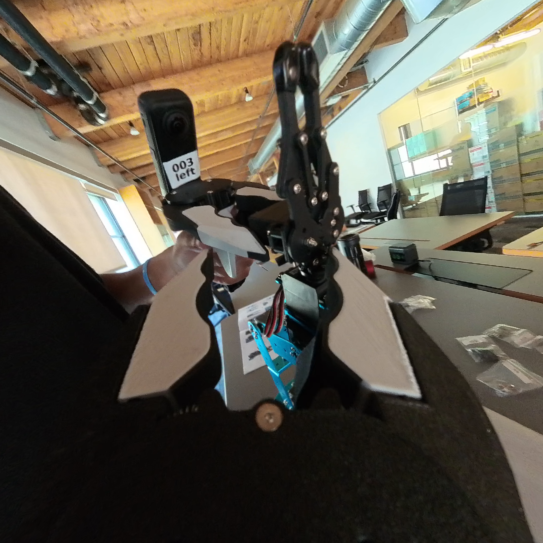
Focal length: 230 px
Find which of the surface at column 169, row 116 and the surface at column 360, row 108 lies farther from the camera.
the surface at column 360, row 108

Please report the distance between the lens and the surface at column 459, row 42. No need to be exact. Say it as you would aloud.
three hundred nine centimetres

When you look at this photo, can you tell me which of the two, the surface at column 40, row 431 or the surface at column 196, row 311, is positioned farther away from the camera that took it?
the surface at column 40, row 431

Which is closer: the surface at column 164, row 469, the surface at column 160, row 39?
the surface at column 164, row 469

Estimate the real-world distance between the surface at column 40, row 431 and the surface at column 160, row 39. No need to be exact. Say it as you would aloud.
three hundred fifty-five centimetres

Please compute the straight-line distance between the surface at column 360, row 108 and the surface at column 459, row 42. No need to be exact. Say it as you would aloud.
two hundred five centimetres

